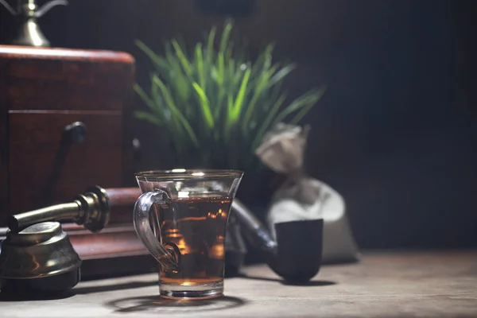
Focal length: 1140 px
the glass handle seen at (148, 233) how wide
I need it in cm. 3.3 cm.
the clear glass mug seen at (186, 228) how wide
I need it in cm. 6.7 cm.
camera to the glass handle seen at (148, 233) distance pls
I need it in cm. 82.5 cm.
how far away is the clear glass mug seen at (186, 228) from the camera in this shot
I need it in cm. 85.4 cm.
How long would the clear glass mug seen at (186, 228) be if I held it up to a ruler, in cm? 9.7 cm.
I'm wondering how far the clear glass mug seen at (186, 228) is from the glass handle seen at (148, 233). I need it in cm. 3.9 cm.
